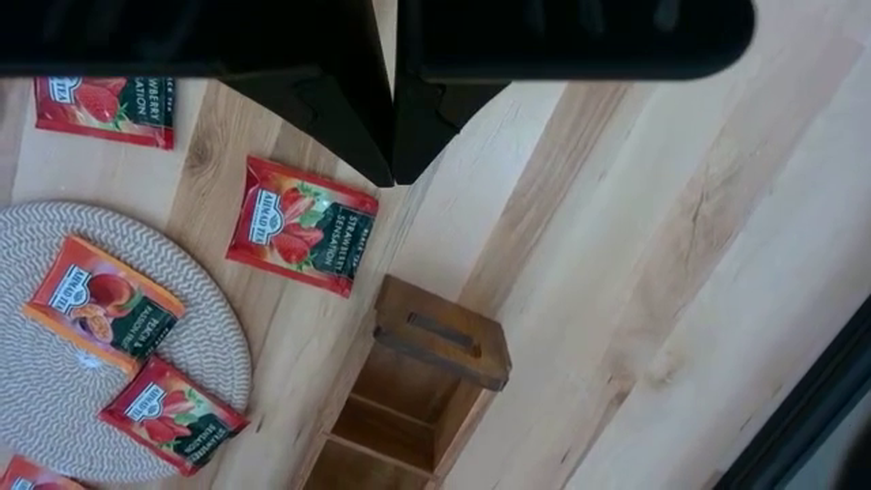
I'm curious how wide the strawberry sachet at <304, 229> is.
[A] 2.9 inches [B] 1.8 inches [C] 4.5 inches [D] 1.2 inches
A

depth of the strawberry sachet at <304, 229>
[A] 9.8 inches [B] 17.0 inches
A

